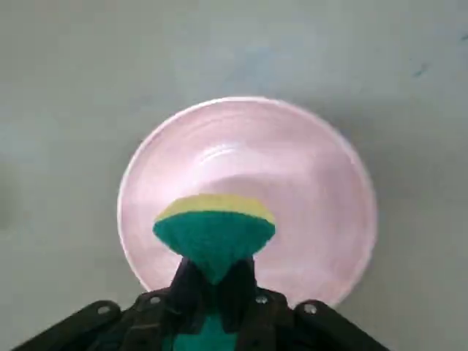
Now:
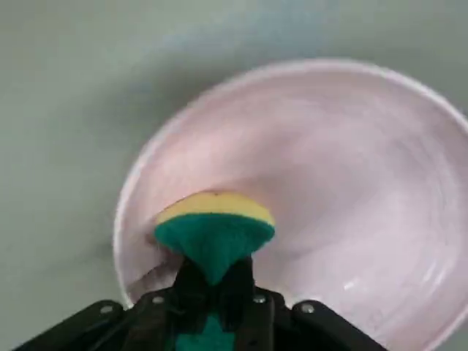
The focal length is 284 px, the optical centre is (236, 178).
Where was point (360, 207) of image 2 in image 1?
[288, 196]
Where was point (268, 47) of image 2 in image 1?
[238, 78]
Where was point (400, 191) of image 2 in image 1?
[315, 189]
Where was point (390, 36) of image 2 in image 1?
[316, 84]
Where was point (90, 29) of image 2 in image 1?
[129, 51]
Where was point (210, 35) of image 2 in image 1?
[202, 66]
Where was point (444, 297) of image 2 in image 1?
[340, 272]
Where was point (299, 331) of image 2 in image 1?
on the gripper
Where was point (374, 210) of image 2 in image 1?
[297, 200]
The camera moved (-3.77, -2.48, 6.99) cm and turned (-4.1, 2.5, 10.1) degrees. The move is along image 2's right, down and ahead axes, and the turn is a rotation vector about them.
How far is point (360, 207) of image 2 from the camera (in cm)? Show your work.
Same point in image 1: (288, 196)
Lens distortion: small
With the camera's turn undone = (288, 196) rotated by (4.1, -2.5, -10.1) degrees = (276, 167)
Disparity in x = 276 − 360 = -84 px
Pixels from centre = 276 − 236 = 40 px
Depth = (focal length × move right − pixels from centre × move ahead) ÷ disparity = (284 × (-3.77) − 40 × 6.99) ÷ (-84) = (-1070.68 − 279.6) ÷ (-84) = -1350.28 ÷ (-84) = 16.1 cm
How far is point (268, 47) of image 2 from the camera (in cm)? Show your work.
Same point in image 1: (238, 78)
Lens distortion: small
With the camera's turn undone = (238, 78) rotated by (4.1, -2.5, -10.1) degrees = (206, 57)
Disparity in x = 206 − 268 = -62 px
Pixels from centre = 206 − 236 = -30 px
Depth = (focal length × move right − pixels from centre × move ahead) ÷ disparity = (284 × (-3.77) − (-30) × 6.99) ÷ (-62) = (-1070.68 − (-209.7)) ÷ (-62) = -860.98 ÷ (-62) = 13.9 cm
